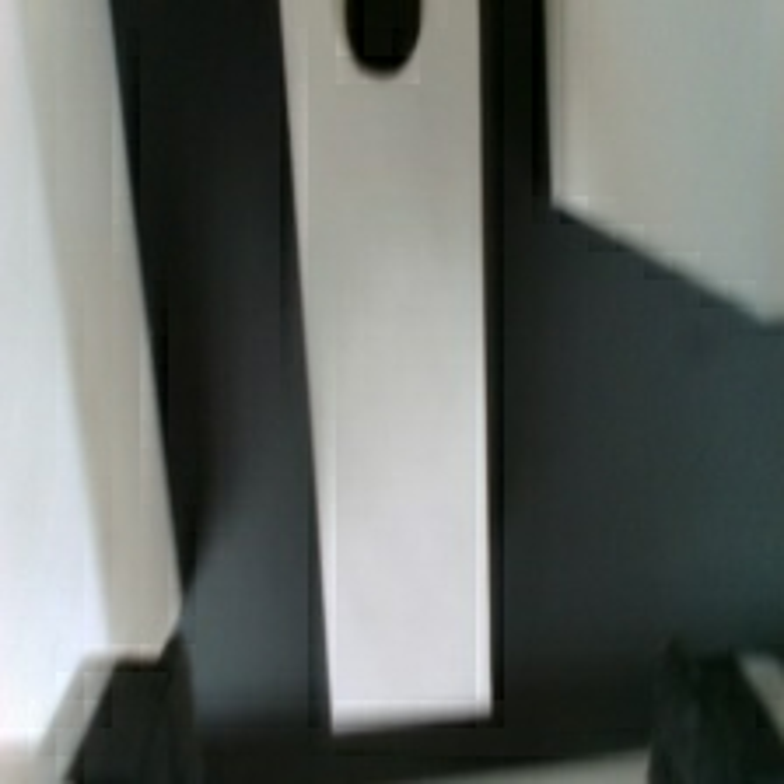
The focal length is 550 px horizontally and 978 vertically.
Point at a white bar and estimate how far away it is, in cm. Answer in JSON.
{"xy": [386, 173], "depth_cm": 9.0}
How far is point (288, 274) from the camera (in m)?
0.122
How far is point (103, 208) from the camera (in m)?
0.107
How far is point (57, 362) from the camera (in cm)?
9.4
